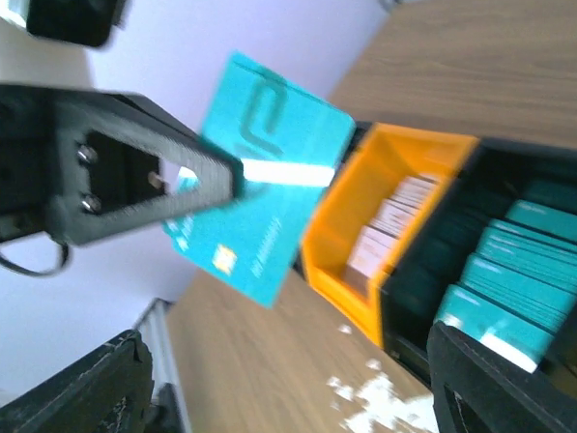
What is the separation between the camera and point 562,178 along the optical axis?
270mm

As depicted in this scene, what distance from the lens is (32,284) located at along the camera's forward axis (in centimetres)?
63.2

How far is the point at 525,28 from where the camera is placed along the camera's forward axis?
1.375 ft

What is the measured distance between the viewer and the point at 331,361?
379 mm

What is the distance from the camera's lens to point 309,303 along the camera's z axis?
17.41 inches

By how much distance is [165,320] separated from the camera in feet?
2.245

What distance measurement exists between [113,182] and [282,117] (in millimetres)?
82

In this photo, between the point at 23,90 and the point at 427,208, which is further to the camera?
the point at 427,208

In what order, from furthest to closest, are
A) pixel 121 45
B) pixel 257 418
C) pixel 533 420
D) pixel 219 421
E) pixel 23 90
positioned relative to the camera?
pixel 121 45
pixel 219 421
pixel 257 418
pixel 23 90
pixel 533 420

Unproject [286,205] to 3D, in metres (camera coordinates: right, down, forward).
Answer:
(-0.001, -0.004, 0.146)

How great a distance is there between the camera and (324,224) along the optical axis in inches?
15.09

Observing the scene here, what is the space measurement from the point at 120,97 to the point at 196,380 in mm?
457

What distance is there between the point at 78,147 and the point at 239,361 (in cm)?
39.3

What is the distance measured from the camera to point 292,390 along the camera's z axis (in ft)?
1.295

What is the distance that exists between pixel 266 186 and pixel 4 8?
119mm

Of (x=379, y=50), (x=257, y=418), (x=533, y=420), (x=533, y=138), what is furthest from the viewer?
(x=379, y=50)

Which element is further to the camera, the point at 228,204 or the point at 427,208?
the point at 427,208

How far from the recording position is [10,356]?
0.658 m

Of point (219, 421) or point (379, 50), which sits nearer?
point (219, 421)

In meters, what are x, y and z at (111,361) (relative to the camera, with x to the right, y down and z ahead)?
(-0.035, 0.029, 0.074)

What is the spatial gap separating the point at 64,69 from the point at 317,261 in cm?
28.2

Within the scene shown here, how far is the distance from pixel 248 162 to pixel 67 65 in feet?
0.323

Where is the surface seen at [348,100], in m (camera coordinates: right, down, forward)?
(0.097, -0.190, 0.617)
